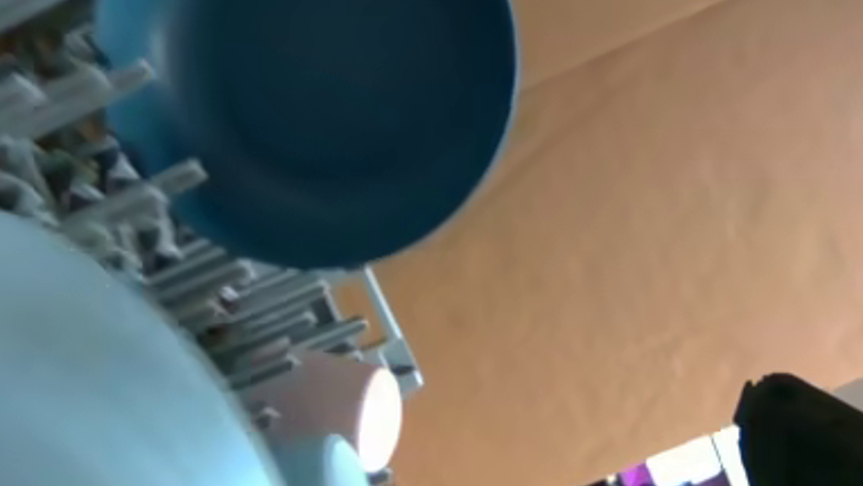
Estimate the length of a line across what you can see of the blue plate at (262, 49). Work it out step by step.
True size: about 19.6 cm
Opposite edges: (102, 49), (516, 49)
Size in pixels = 516 - 102 = 414 px
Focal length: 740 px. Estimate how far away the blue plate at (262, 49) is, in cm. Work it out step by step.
Distance = focal length * true size / size in pixels = 740 * 19.6 / 414 = 35.0 cm
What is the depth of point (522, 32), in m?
0.69
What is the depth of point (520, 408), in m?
0.75
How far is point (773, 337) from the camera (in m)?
0.73
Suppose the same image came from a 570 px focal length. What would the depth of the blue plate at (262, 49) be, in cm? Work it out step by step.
Distance = focal length * true size / size in pixels = 570 * 19.6 / 414 = 27.0 cm
